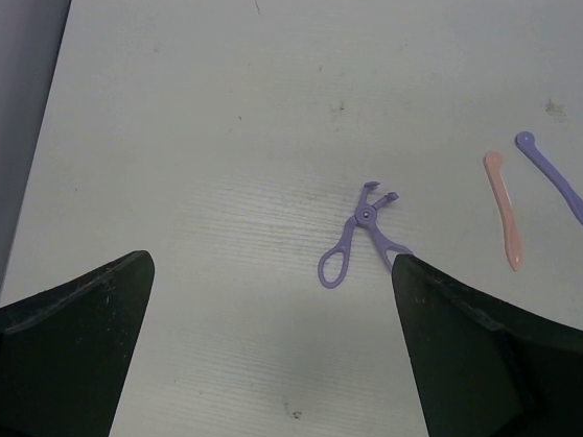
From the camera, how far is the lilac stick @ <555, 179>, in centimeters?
35.9 centimeters
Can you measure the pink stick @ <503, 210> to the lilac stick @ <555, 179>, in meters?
0.054 meters
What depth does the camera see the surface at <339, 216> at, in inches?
14.3 inches
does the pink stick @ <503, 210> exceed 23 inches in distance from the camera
No
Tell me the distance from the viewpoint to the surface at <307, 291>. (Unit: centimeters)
35.6 centimeters
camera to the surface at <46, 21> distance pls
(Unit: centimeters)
42.5 centimeters
